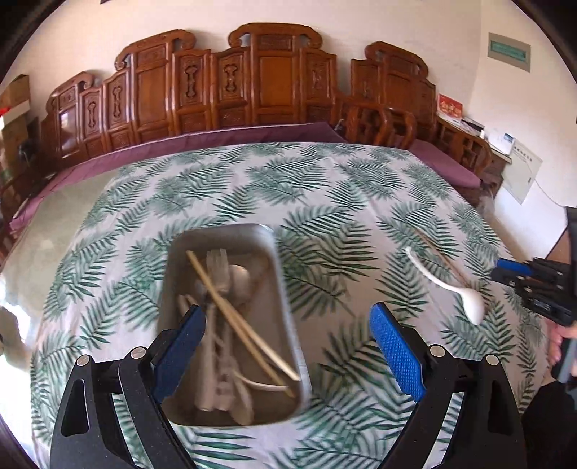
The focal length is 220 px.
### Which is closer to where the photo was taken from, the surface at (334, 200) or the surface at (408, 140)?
surface at (334, 200)

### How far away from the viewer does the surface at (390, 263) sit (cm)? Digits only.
29.5

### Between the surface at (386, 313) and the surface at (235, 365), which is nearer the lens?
surface at (386, 313)

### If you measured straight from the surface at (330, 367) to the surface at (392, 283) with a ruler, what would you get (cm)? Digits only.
14.1

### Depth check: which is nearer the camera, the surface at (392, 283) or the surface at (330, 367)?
surface at (330, 367)

